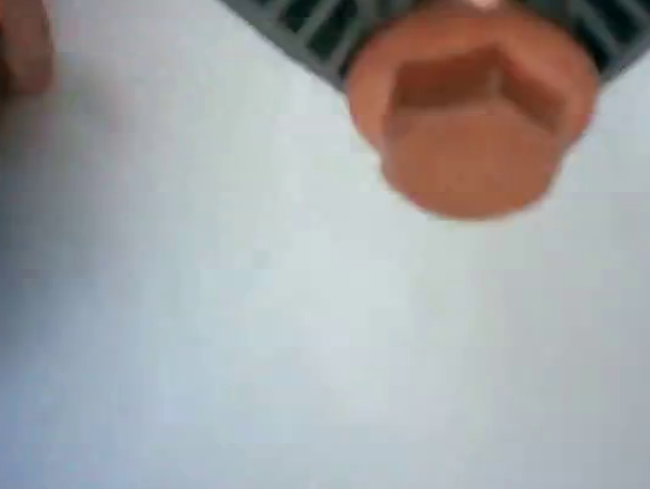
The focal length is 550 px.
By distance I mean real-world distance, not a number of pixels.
The segment joining pixel (x=496, y=304) and pixel (x=457, y=415) has a length of 4.8 centimeters.
The z-distance from the camera to pixel (x=236, y=79) is 11.2 centimeters.
Pixel (x=457, y=415) has a depth from the camera of 17.8 centimeters.
